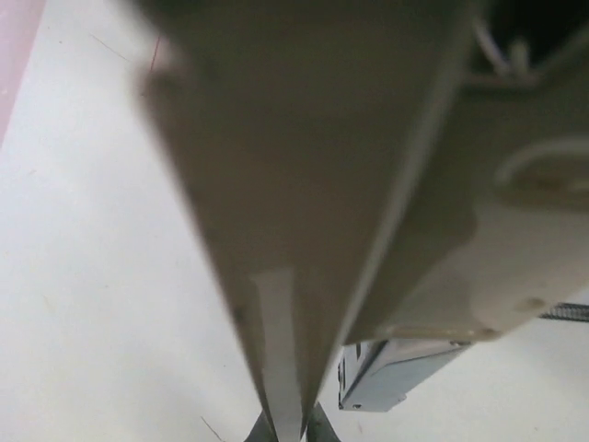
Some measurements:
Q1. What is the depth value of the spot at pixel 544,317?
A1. 15.7cm.

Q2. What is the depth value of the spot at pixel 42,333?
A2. 40.2cm.

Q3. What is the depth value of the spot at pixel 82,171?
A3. 29.1cm.

